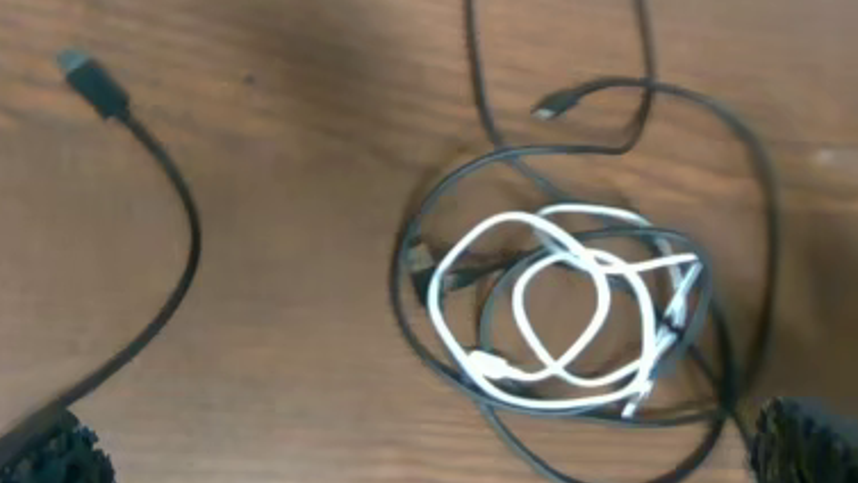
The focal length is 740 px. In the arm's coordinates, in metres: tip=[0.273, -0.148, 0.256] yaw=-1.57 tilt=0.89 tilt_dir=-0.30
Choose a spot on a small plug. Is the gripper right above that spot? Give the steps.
Small plug: at (89, 80)
Spot straight below the gripper: (214, 469)
Offset right in the image: about -0.079 m
Offset up in the image: about 0.172 m
Image right, in the arm's axes = (cos(yaw), sin(yaw)) = (cos(-1.57), sin(-1.57)) = (0.001, -1.000)
Image up, in the arm's axes = (-sin(yaw), cos(yaw)) = (1.000, 0.001)
Move = offset right * image right + offset up * image up = -0.079 * (0.001, -1.000) + 0.172 * (1.000, 0.001) = (0.172, 0.079) m
New position = tip + move = (0.273, -0.148) + (0.172, 0.079) = (0.445, -0.069) m
Distance to move = sqrt(0.172^2 + 0.079^2) = 0.189 m
Lined up (within 0.02 m)? 0.189 >= 0.02, so no
